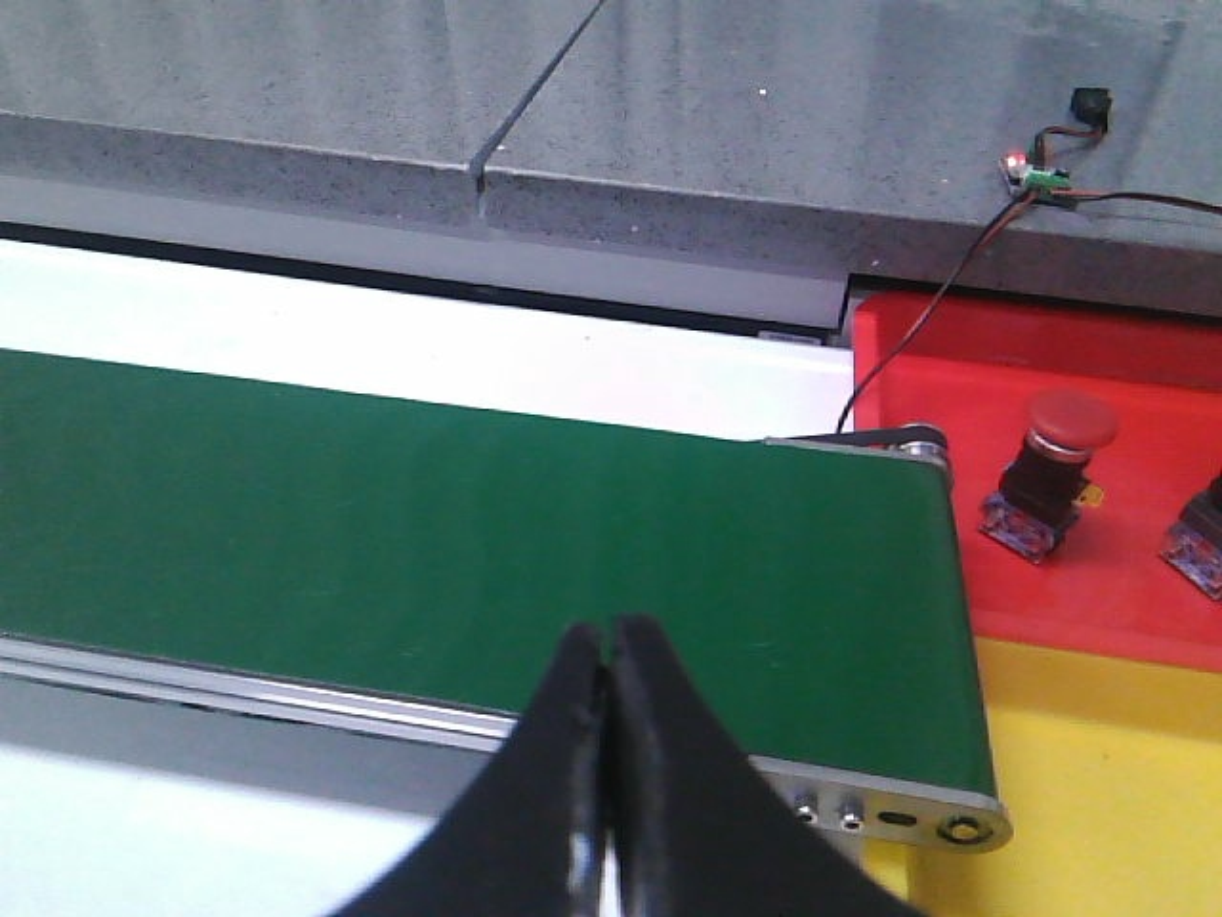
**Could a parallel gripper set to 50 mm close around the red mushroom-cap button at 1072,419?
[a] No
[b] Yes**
[b] Yes

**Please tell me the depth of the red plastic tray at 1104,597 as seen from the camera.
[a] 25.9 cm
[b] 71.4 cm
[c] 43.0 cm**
[c] 43.0 cm

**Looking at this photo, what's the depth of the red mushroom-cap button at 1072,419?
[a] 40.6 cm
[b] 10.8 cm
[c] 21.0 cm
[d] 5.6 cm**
[a] 40.6 cm

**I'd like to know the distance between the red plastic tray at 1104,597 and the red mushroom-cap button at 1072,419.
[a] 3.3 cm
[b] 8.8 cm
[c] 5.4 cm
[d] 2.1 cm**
[b] 8.8 cm

